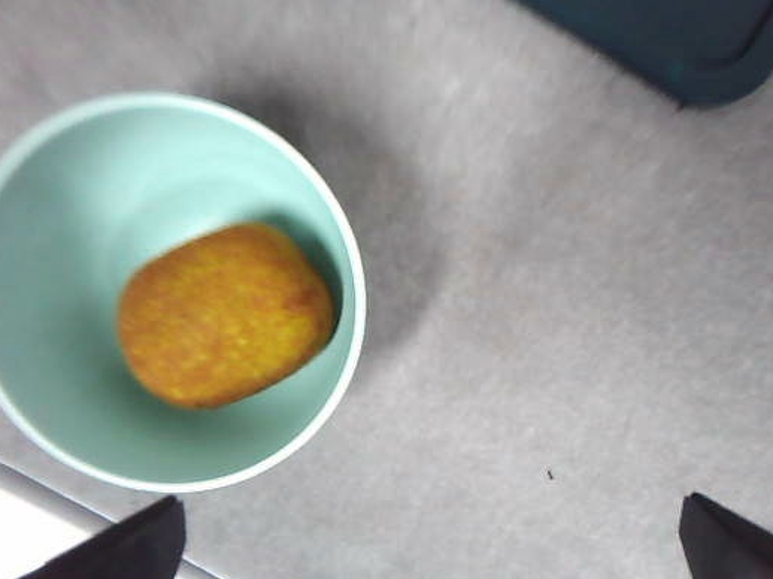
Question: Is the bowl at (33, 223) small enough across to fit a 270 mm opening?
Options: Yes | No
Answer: Yes

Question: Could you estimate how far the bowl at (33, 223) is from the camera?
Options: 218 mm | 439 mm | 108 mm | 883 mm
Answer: 218 mm

